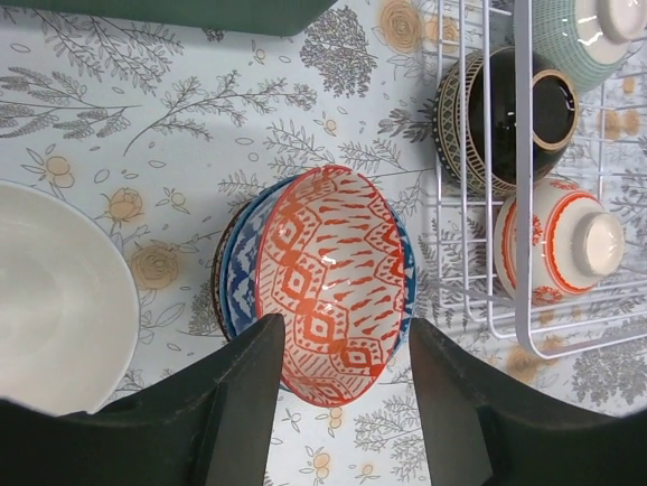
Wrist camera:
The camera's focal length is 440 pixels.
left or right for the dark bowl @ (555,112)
From what I can see, right.

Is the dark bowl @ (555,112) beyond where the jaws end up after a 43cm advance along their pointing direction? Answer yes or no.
No

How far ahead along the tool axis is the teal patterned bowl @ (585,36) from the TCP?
The teal patterned bowl @ (585,36): 26.0cm.

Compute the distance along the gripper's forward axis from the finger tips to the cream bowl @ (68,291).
Approx. 5.4cm.

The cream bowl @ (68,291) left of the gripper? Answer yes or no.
Yes

